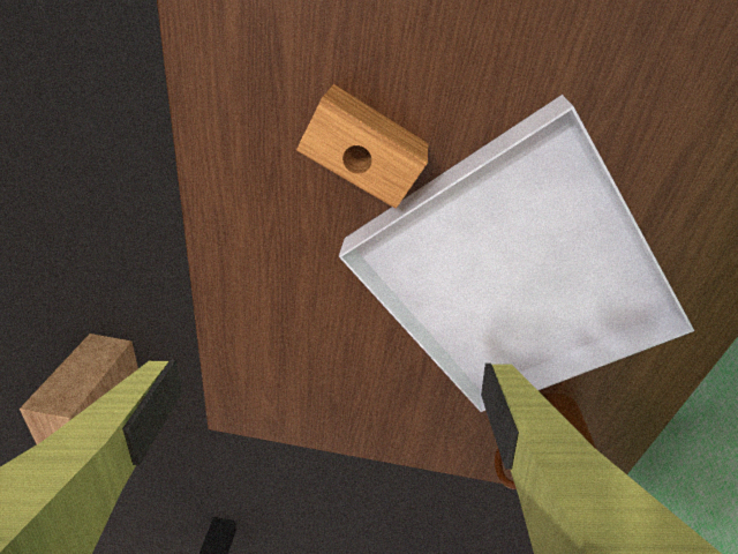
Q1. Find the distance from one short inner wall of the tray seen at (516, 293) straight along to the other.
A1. 28.5cm

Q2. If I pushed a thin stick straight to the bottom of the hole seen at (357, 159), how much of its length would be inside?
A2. 5.1cm

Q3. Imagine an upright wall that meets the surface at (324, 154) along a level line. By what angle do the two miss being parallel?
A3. 90 degrees

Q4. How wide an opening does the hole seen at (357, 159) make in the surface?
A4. 2.7cm

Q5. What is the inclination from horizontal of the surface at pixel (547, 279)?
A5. 0 degrees

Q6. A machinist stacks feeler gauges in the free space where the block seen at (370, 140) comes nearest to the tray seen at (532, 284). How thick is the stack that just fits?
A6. 1.4cm

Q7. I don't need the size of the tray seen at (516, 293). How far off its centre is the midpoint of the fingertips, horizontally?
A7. 23.9cm

